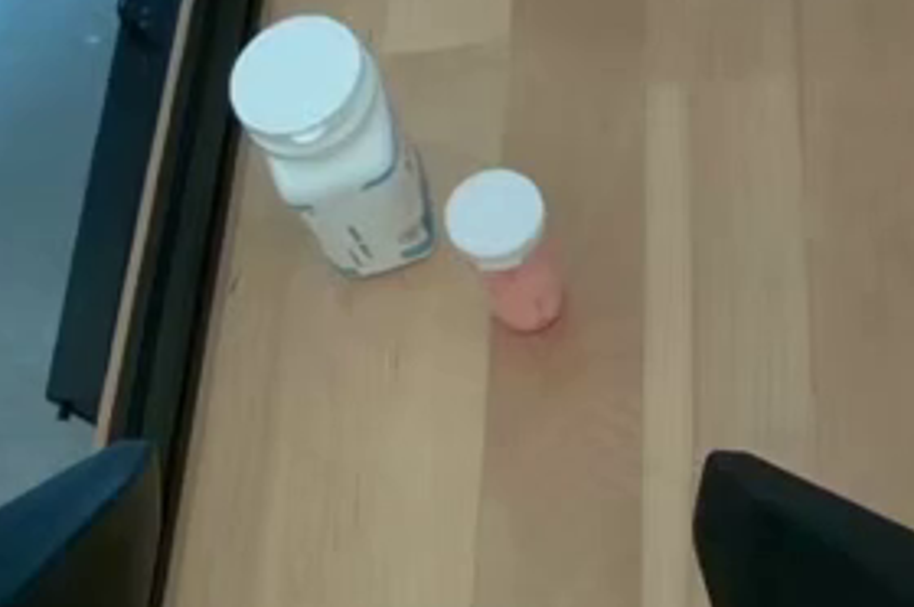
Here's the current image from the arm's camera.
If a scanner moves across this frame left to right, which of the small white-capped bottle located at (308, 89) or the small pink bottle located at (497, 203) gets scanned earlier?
the small white-capped bottle
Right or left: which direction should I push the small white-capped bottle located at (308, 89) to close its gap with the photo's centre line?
right
